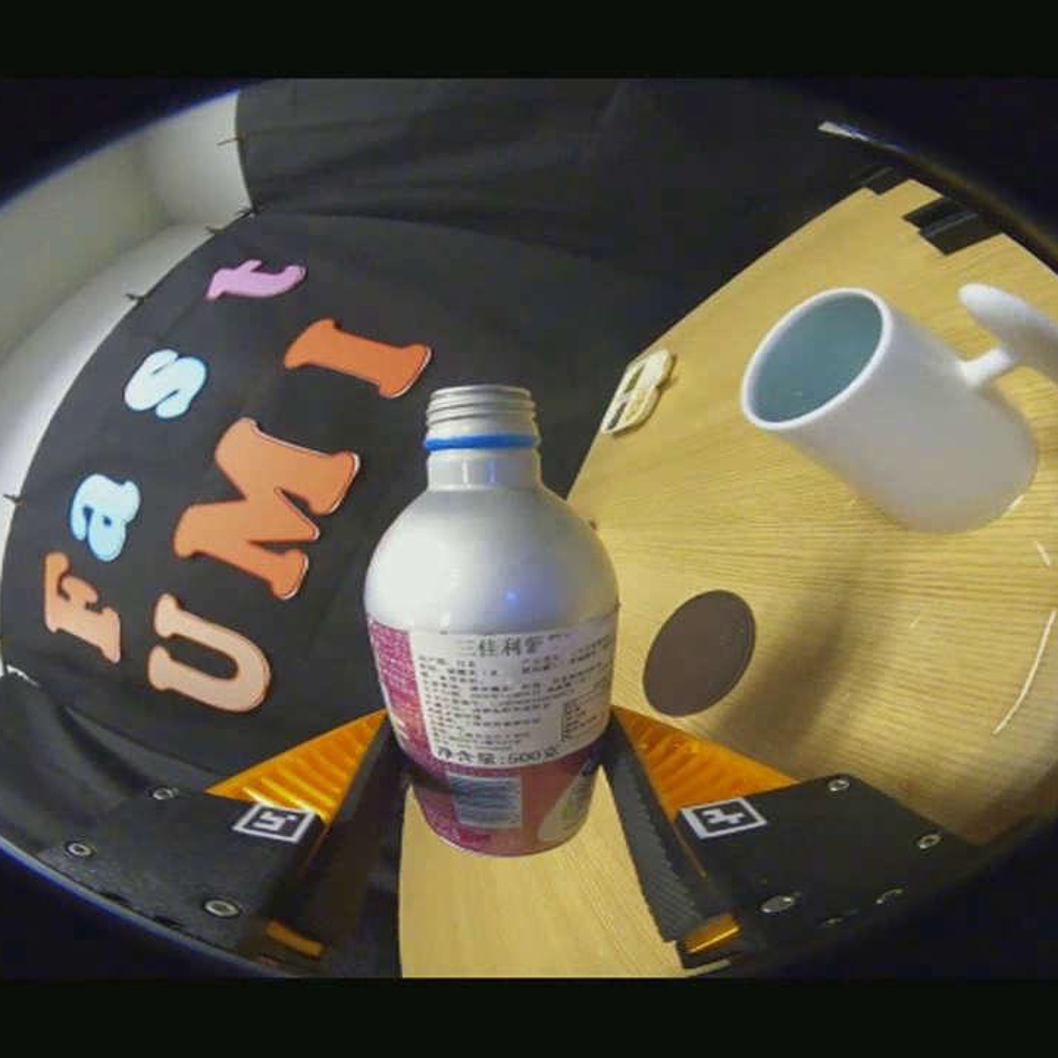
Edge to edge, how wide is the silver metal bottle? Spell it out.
Fifty-eight millimetres
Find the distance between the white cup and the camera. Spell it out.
Eighty-nine millimetres
